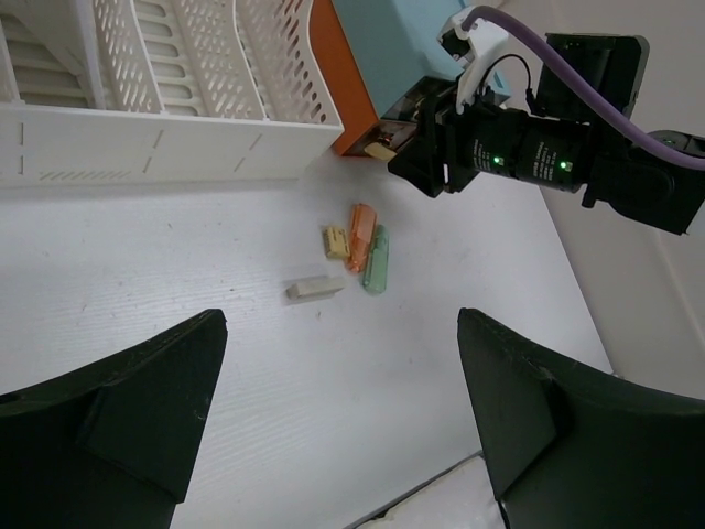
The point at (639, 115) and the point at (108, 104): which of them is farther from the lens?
point at (639, 115)

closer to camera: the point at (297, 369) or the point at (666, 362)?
point at (297, 369)

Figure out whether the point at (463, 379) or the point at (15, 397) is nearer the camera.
point at (15, 397)

